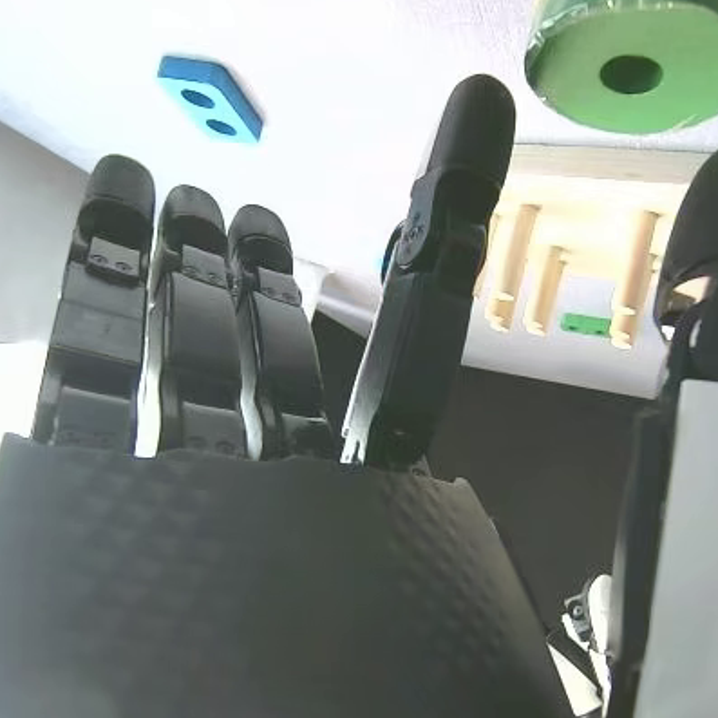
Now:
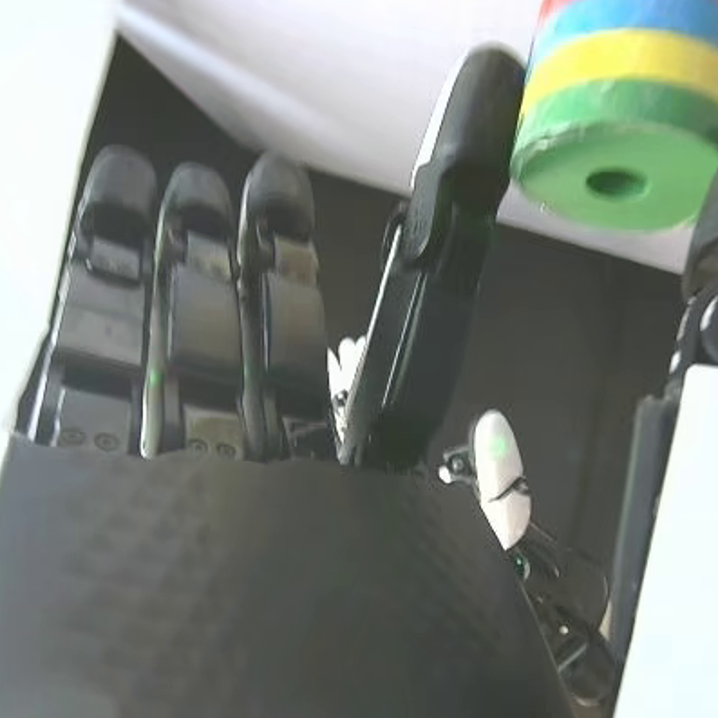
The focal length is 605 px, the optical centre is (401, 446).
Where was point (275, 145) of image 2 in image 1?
hidden
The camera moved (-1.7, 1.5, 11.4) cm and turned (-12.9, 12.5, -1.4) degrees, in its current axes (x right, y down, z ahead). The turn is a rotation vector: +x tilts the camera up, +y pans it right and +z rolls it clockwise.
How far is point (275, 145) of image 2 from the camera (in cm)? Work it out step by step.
In image 1: hidden, so can't triangulate
Depth by eye: about 66.6 cm
